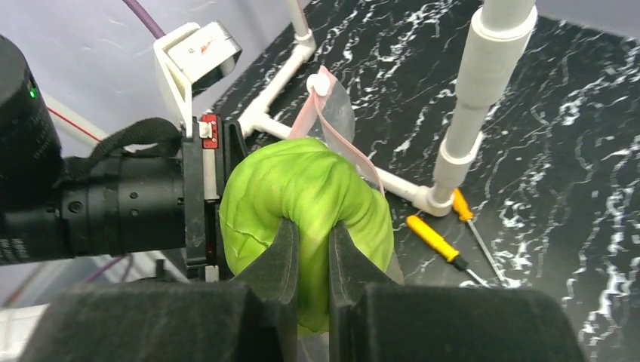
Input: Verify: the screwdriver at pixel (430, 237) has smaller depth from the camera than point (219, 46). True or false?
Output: False
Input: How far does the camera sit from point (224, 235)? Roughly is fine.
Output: Maybe 16 cm.
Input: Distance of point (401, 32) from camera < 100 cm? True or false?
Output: True
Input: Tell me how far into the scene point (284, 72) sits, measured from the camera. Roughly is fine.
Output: Roughly 63 cm.
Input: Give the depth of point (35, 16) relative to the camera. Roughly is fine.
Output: About 43 cm.
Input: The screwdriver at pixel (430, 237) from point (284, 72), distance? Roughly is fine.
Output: Roughly 41 cm.
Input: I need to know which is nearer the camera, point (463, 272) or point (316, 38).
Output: Looks like point (463, 272).
